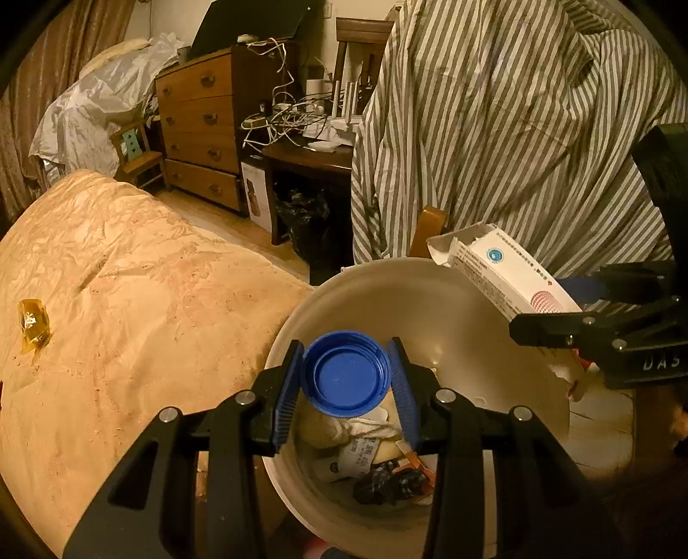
- pixel <126, 338> z distance from camera: 184 mm
- depth diff pixel <287, 223> - pixel <228, 371>: 716 mm
- pixel <126, 338> to pixel <391, 356> straight line: 244 mm
- pixel <380, 330> z distance from camera: 290 mm
- the white bin @ <430, 293> distance from lens: 261 mm
